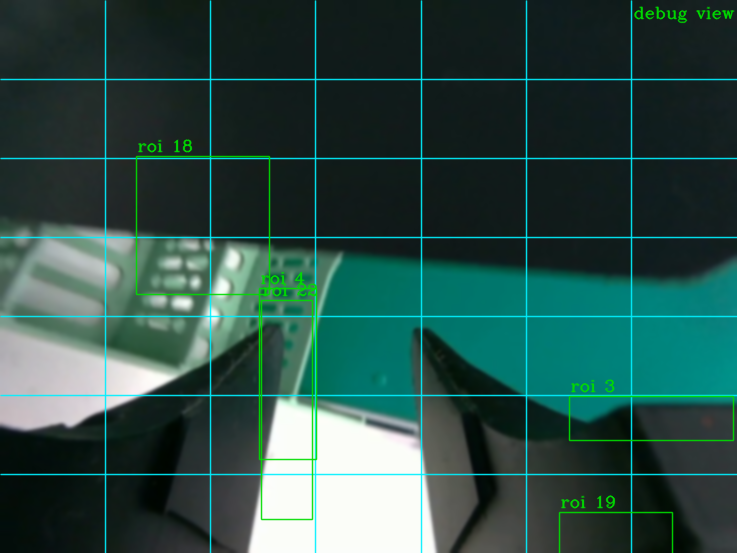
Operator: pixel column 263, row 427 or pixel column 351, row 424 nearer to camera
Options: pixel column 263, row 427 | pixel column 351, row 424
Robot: pixel column 263, row 427
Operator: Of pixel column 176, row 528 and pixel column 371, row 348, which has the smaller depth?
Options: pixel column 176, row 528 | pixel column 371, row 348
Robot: pixel column 176, row 528
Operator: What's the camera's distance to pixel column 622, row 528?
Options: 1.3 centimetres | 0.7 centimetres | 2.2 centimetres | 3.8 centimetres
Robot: 3.8 centimetres
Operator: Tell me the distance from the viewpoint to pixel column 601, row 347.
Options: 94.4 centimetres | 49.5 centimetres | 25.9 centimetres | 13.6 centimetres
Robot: 25.9 centimetres
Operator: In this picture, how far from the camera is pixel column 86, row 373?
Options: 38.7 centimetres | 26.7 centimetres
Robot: 26.7 centimetres
